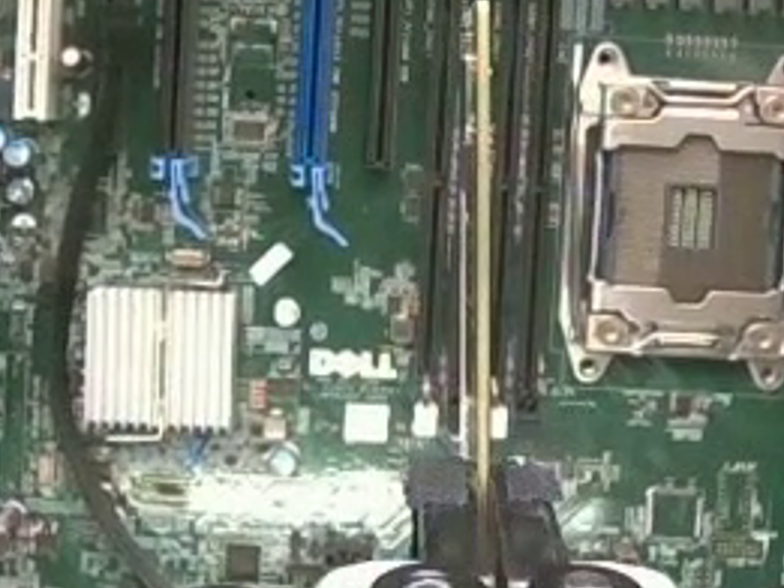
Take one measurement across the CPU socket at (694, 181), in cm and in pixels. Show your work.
Real size ≈ 8.3 cm
Endpoints: (684, 358), (700, 82)
Size in pixels = √((700 − 684)² + (358 − 82)²) = 276 px
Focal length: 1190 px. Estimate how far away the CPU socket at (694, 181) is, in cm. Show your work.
Distance = focal length × real size ÷ size in pixels = 1190 × 8.3 ÷ 276 = 35.8 cm
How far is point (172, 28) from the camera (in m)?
0.355
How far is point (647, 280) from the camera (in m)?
0.358
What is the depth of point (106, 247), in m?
0.359
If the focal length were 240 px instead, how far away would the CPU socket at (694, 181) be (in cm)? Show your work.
Distance = focal length × real size ÷ size in pixels = 240 × 8.3 ÷ 276 = 7.2 cm
